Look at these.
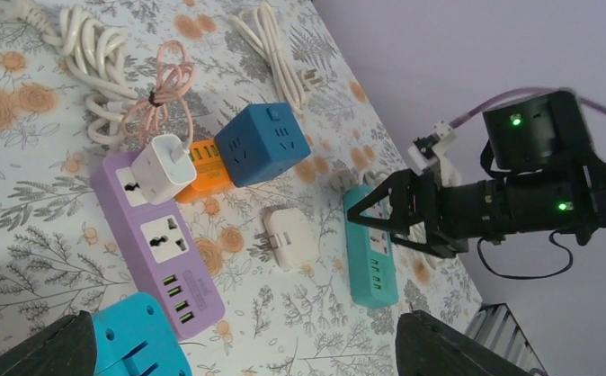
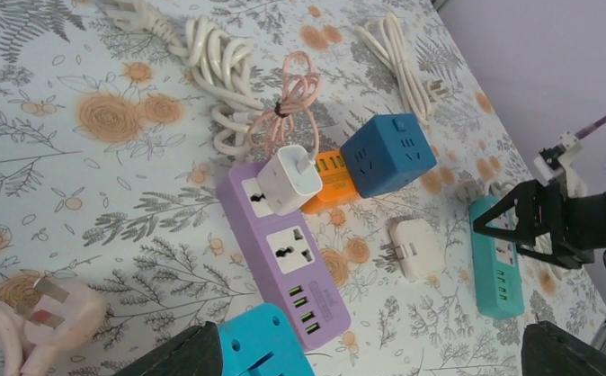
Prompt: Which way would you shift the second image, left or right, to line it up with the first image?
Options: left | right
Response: left

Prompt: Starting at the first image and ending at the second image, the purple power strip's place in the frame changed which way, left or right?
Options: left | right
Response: right

